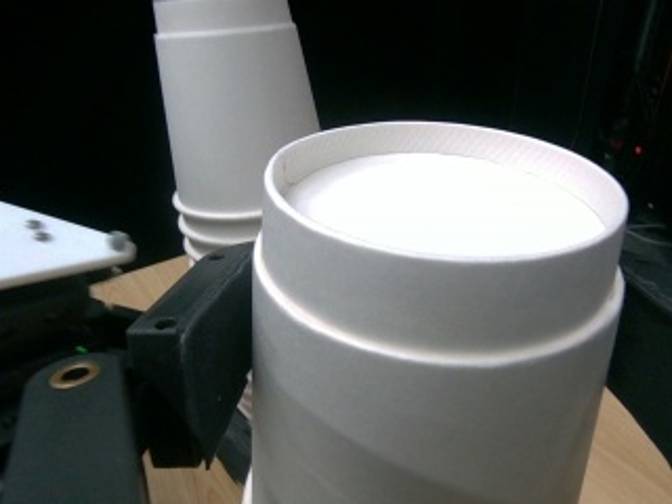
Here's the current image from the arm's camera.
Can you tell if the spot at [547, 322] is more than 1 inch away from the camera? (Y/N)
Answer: Y.
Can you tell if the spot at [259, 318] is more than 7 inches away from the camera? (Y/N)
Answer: N.
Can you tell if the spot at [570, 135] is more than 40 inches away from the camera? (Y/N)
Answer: Y.
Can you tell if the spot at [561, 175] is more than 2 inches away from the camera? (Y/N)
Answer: Y.
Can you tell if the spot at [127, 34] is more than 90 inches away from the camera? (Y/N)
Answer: N.
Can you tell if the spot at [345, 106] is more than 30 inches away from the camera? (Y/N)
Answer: Y.
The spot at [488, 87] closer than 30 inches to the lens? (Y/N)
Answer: N.
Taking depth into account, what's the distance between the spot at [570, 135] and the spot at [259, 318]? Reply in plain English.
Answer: Looks like 62.1 inches.
